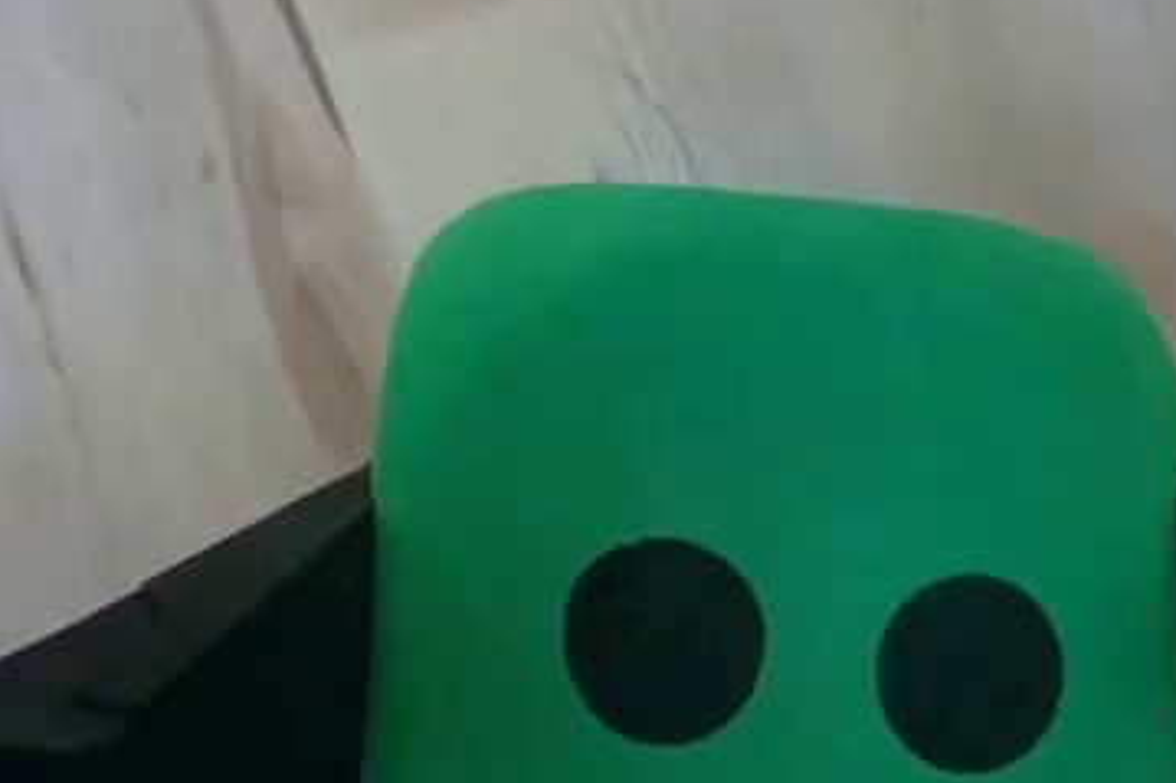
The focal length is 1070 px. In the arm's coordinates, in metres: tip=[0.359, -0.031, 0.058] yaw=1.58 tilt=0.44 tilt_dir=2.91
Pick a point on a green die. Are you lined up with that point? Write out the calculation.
Green die: at (771, 529)
Where the gripper would land: (781, 495)
Gap right in the picture: about -0.005 m
Gap up in the picture: about -0.001 m
Picture right, in the arm's axes = (cos(yaw), sin(yaw)) = (cos(1.58), sin(1.58)) = (-0.009, 1.000)
Picture up, in the arm's axes = (-sin(yaw), cos(yaw)) = (-1.000, -0.009)
Move = gap right * picture right + gap up * picture up = -0.005 * (-0.009, 1.000) + (-0.001) * (-1.000, -0.009) = (0.001, -0.005) m
Goal = tip + move = (0.359, -0.031) + (0.001, -0.005) = (0.360, -0.036) m
Distance to move = sqrt(0.001^2 + (-0.005)^2) = 0.005 m
Lined up (within 0.02 m)? 0.005 < 0.02, so yes
